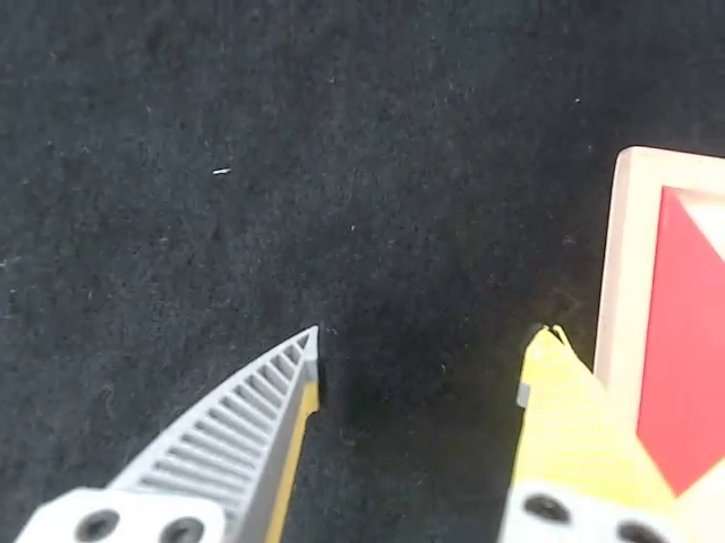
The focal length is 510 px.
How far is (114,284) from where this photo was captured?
14.3 cm

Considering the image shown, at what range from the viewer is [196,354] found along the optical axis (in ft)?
0.469

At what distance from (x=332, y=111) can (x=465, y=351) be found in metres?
0.078

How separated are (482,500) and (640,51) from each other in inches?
5.46

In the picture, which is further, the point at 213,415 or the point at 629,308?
the point at 629,308

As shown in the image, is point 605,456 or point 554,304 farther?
point 554,304

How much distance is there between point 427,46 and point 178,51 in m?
0.071

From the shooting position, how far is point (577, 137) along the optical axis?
0.496 feet

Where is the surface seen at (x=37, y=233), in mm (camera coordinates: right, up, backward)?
(-86, 9, -143)

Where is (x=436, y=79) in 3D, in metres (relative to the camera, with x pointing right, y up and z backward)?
(0.025, 0.054, -0.150)

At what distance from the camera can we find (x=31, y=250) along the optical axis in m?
0.142

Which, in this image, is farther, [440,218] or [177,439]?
[440,218]

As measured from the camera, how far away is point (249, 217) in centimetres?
14.6

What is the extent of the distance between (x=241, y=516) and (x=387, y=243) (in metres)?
0.088

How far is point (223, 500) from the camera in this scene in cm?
7.9

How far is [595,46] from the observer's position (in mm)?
152

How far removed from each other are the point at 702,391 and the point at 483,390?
6.0cm

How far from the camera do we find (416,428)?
0.476ft

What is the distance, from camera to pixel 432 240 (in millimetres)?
148

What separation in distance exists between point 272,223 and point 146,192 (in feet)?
0.118

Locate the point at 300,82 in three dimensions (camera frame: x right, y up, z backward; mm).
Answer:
(-14, 53, -148)
